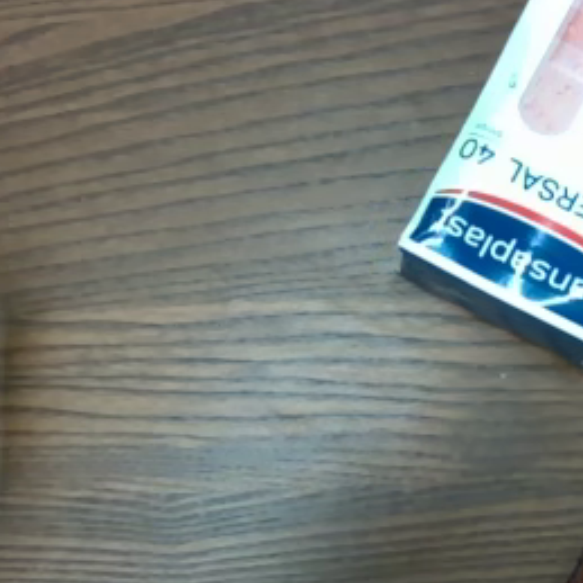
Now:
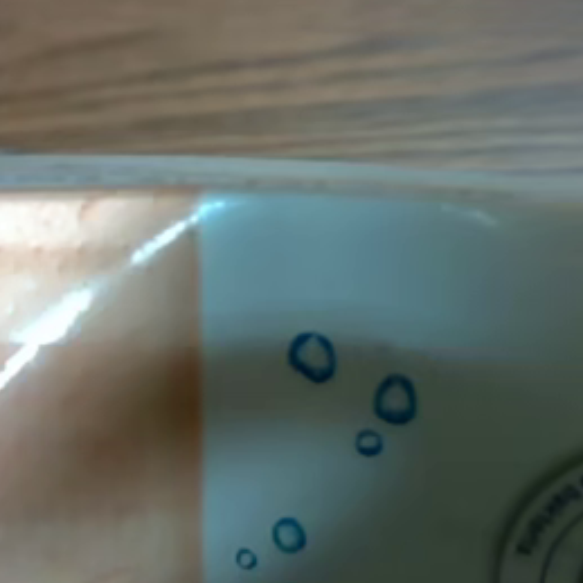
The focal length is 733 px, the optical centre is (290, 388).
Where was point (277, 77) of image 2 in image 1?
out of view
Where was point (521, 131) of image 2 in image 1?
[4, 110]
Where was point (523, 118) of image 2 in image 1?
[4, 98]
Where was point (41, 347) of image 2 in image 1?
out of view
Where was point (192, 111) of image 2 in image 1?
out of view
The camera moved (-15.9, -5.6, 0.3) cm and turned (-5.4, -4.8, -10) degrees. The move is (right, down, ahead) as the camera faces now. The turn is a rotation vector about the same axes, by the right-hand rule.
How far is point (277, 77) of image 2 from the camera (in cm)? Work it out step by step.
In image 1: out of view, so can't triangulate
Estimated depth ≈ 30.5 cm
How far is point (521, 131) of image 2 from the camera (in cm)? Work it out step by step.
In image 1: (4, 110)
Lens distortion: small
Without the rotation = (4, 110) rotated by (5.4, 4.8, 10) degrees = (120, -5)
Disparity in x = 120 - 521 = -401 px
Pixels from centre = 120 - 290 = -170 px
Depth = (focal length * move right - pixels from centre * move ahead) / disparity = (733 * (-15.9) - (-170) * 0.3) / (-401) = (-11654.7 - (-51)) / (-401) = -11603.7 / (-401) = 28.9 cm
